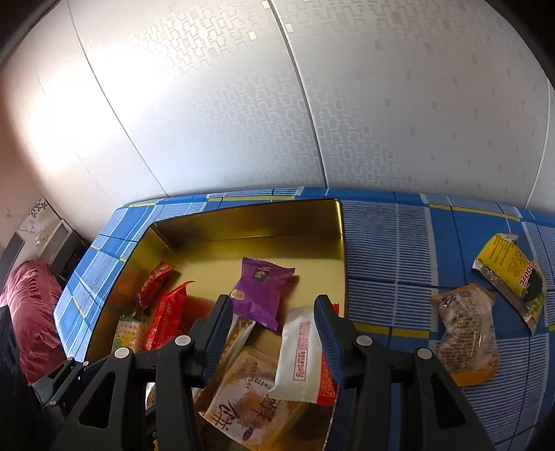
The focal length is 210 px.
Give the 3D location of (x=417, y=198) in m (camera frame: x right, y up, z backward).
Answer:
(0.211, 0.064, -0.258)

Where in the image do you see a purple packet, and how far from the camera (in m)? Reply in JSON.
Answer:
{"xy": [260, 291], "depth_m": 0.207}

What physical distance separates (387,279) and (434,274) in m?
0.06

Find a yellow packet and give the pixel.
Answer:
(513,274)

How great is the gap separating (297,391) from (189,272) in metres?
0.22

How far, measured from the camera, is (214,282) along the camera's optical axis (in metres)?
0.27

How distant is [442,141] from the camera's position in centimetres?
21.3

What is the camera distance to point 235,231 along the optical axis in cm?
30.4

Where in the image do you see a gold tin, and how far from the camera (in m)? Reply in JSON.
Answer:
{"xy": [278, 222], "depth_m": 0.276}

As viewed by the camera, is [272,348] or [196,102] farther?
[196,102]

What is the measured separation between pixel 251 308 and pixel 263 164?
0.28m

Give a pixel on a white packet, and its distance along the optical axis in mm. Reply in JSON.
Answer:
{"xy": [302, 354], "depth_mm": 150}

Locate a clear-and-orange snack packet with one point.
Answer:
(465, 333)

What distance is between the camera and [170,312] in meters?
0.21

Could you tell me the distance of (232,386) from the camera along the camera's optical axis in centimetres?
14.8

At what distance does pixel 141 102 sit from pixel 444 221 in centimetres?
60.7

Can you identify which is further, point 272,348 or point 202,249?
point 202,249

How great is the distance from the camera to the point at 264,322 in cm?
19.4

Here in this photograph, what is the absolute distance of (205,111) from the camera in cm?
32.3

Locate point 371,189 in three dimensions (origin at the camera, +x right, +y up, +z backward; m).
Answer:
(0.168, 0.090, -0.333)

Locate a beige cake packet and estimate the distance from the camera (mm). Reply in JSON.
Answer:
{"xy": [250, 399], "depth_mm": 138}

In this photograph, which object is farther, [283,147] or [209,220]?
[283,147]

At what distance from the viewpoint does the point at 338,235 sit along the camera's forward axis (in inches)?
10.12
